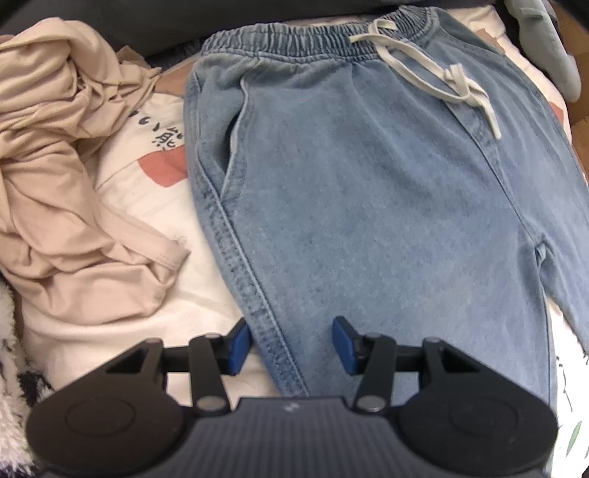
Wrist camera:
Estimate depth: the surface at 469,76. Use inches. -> 9.5 inches
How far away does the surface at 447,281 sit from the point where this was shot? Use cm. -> 16.7 centimetres
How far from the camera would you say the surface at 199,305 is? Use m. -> 0.160 metres
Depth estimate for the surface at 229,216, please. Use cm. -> 15.1 centimetres
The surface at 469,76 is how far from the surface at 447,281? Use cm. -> 27.9 centimetres
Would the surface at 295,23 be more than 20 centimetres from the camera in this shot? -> Yes
